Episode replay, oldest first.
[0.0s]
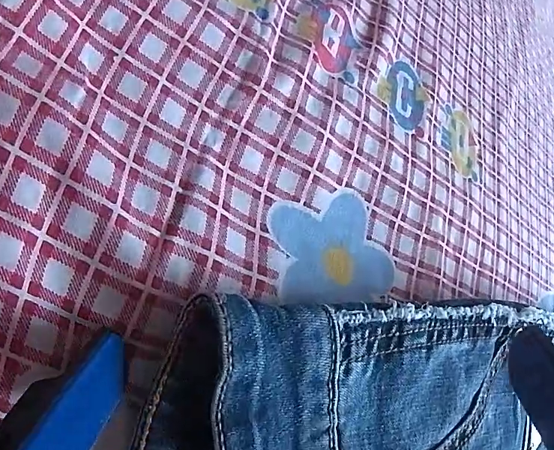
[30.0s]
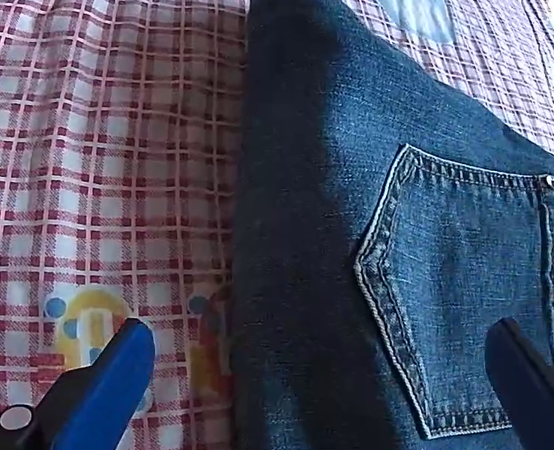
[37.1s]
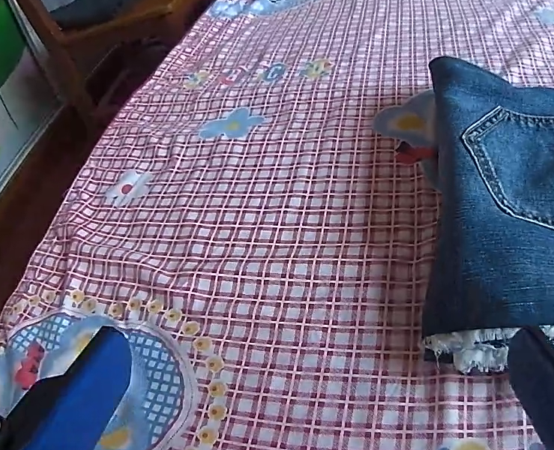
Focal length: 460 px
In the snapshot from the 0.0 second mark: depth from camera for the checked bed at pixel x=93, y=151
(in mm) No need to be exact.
approx. 110 mm

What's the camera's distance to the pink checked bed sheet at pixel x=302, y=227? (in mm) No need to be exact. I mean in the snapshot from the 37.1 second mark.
approx. 315 mm

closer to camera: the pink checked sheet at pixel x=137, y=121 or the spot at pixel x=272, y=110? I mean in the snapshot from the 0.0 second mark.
the pink checked sheet at pixel x=137, y=121

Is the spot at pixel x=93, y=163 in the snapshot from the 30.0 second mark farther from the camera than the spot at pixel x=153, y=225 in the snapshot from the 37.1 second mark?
no

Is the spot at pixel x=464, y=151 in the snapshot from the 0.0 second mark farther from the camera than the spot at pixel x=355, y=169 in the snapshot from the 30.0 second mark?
yes

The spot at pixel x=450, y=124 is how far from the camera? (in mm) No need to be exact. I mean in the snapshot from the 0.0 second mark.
approx. 218 mm

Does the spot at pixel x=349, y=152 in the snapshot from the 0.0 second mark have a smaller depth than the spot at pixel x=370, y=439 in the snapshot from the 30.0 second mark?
no

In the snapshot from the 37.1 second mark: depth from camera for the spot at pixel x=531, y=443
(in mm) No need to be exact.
approx. 179 mm

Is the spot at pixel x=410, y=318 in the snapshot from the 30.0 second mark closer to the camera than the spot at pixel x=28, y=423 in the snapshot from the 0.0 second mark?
no

